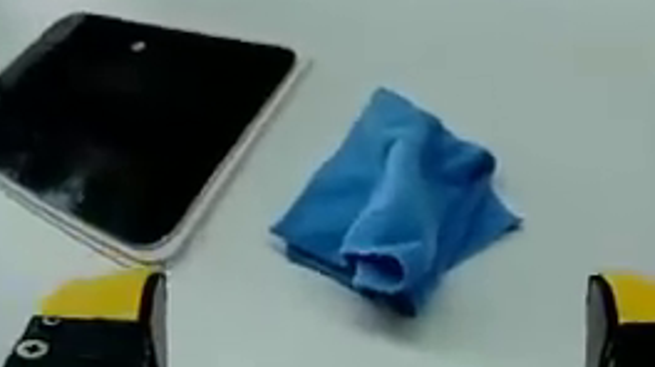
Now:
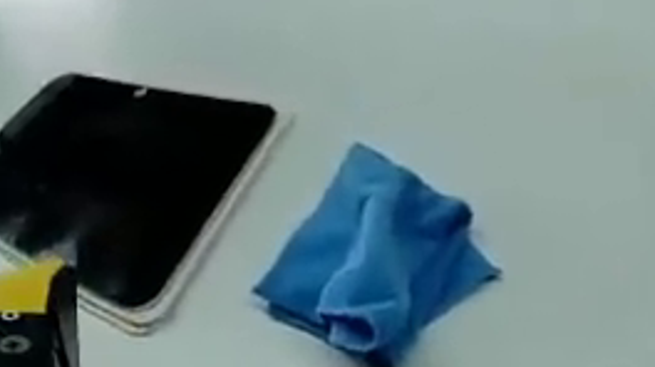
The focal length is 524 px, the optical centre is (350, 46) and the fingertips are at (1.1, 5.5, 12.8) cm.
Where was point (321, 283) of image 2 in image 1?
[345, 224]
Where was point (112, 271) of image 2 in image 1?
[120, 208]
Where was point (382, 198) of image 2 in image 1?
[410, 141]
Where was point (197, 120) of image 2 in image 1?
[215, 62]
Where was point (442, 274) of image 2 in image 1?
[466, 220]
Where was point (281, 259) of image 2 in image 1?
[301, 199]
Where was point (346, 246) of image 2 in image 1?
[369, 188]
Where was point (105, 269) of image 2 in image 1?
[112, 206]
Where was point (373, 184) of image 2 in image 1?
[398, 128]
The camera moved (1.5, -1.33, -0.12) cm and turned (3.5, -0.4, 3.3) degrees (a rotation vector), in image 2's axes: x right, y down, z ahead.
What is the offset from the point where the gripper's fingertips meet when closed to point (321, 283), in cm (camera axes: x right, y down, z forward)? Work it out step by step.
In image 1: (345, 224)
Lens distortion: too large to triangulate
Depth by eye ≈ 20.6 cm
Right of the camera ≈ -1.3 cm
Down from the camera ≈ 10.1 cm
From the fingertips = (right, down, depth) − fingertips = (-1.3, 10.1, 20.6) − (1.1, 5.5, 12.8) = (-2.4, 4.6, 7.8) cm
Is that point where the fingertips would close? no
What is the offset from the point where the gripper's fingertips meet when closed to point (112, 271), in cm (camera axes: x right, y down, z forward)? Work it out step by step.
In image 1: (120, 208)
Lens distortion: too large to triangulate
Depth by eye ≈ 22.5 cm
Right of the camera ≈ -11.9 cm
Down from the camera ≈ 11.3 cm
From the fingertips = (right, down, depth) − fingertips = (-11.9, 11.3, 22.5) − (1.1, 5.5, 12.8) = (-13.0, 5.8, 9.7) cm
Is that point where the fingertips would close? no
